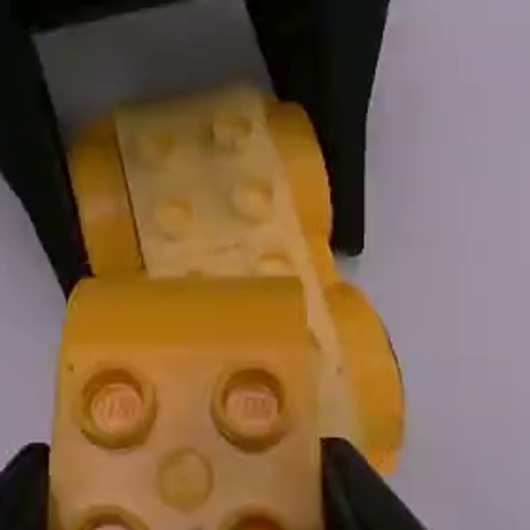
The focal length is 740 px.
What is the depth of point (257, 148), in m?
0.15
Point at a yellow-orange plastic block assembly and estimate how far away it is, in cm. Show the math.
Location: (183, 468)
Edge pixels: (51, 466), (319, 466)
Size in pixels = 319 − 51 = 268 px
Actual size ≈ 3.1 cm
Distance = focal length × actual size ÷ size in pixels = 740 × 3.1 ÷ 268 = 8.6 cm
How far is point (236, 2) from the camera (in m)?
0.23
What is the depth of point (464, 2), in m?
0.23
